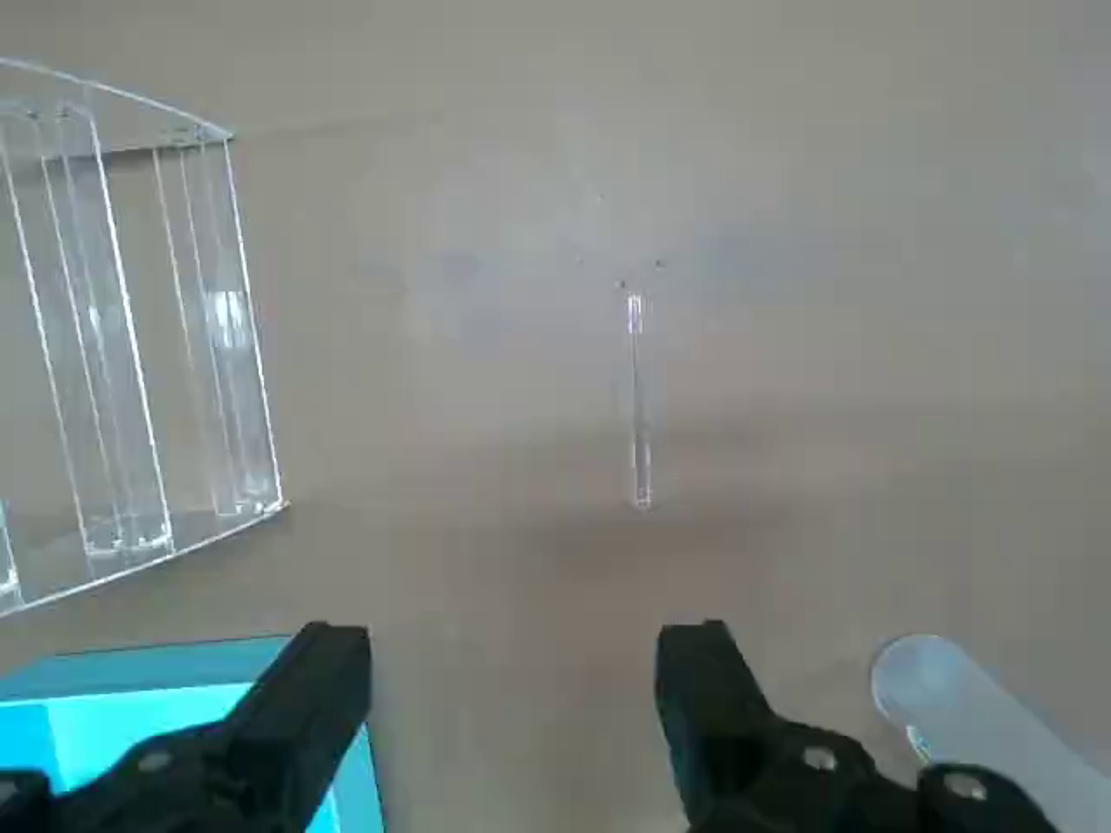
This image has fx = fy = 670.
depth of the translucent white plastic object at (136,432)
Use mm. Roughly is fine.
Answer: 581mm
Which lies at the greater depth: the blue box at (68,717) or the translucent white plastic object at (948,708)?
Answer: The blue box
